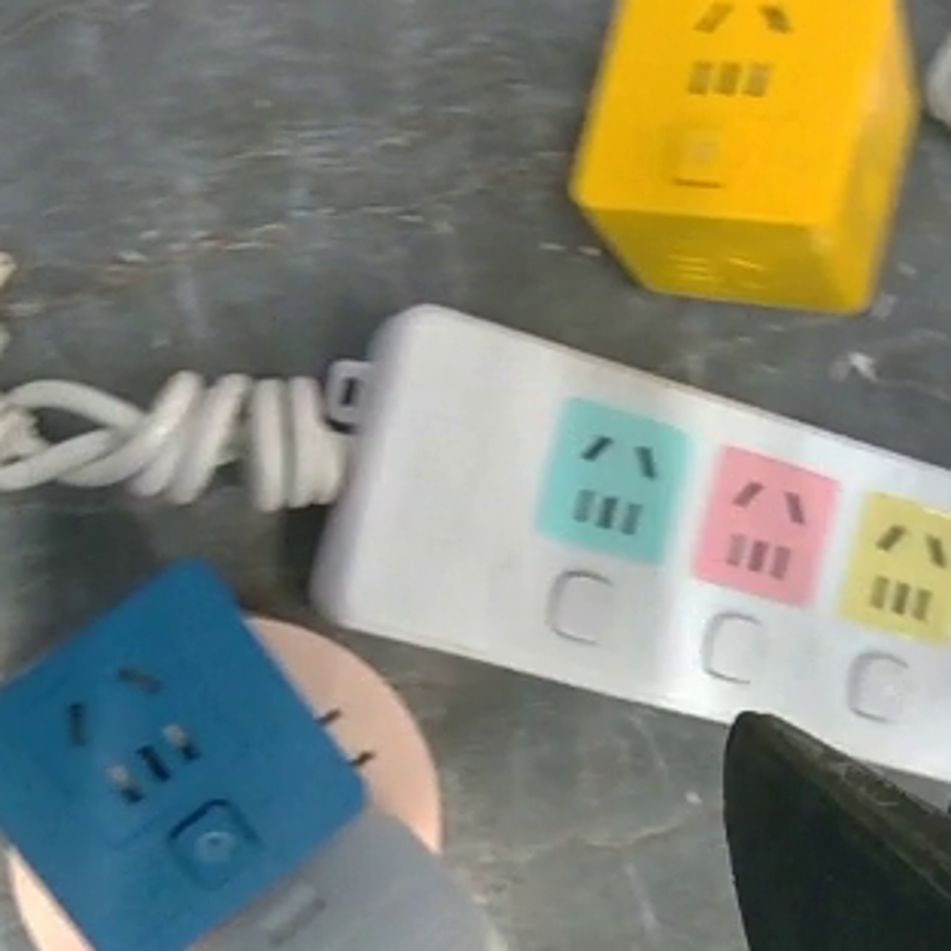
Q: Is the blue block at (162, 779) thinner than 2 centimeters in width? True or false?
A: False.
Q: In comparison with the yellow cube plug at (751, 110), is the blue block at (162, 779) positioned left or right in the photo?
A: Left.
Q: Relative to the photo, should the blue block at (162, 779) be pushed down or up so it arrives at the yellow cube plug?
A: Up.
